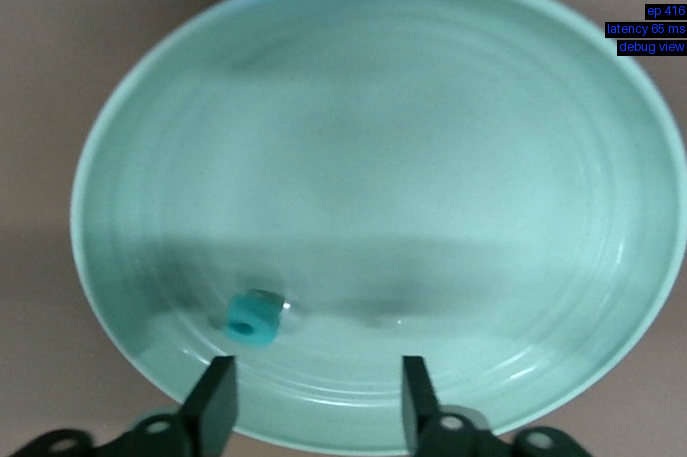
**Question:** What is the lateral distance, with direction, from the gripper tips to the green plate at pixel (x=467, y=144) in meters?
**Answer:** 0.050 m to the right

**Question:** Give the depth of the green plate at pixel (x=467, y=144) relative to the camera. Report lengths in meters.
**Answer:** 0.157 m

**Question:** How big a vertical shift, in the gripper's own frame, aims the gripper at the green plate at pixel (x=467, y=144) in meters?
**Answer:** 0.081 m up

